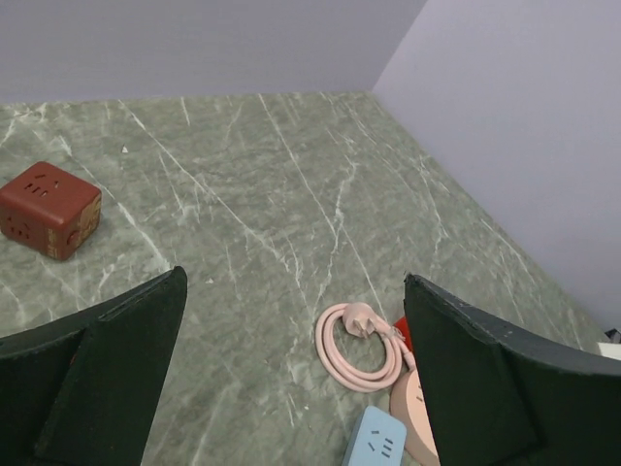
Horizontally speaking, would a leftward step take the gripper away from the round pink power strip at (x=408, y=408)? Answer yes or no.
yes
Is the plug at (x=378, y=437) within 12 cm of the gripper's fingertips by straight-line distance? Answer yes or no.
no
